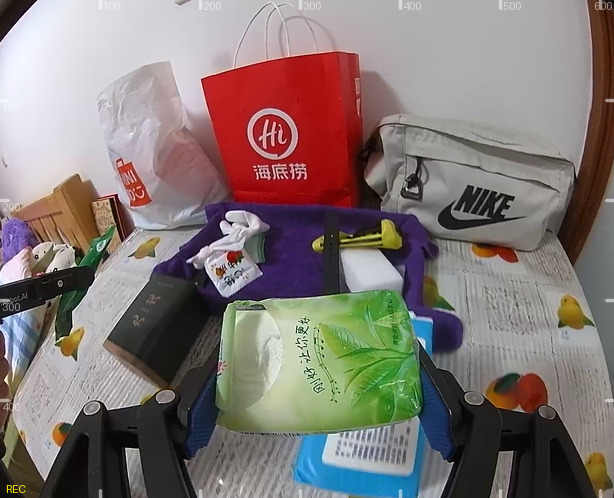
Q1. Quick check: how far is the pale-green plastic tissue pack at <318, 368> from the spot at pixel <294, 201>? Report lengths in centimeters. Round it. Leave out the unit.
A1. 39

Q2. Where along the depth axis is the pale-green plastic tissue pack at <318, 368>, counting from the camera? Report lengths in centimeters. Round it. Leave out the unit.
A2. 9

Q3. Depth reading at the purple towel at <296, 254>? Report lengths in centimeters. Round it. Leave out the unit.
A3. 40

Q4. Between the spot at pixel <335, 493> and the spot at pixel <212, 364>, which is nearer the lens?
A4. spot at pixel <212, 364>

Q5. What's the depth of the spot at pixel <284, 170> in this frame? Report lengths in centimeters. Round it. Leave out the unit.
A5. 43

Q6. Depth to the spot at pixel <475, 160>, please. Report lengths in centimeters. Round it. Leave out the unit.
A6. 32

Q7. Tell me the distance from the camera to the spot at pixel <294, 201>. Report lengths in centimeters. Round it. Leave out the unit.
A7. 46

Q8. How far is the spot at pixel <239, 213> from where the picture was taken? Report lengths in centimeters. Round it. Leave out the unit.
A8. 41

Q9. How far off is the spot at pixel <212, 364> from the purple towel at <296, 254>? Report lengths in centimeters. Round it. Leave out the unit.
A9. 31

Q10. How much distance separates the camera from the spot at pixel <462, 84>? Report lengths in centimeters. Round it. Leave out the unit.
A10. 35

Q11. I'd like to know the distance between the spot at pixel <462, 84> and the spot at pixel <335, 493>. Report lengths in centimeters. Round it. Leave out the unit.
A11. 59

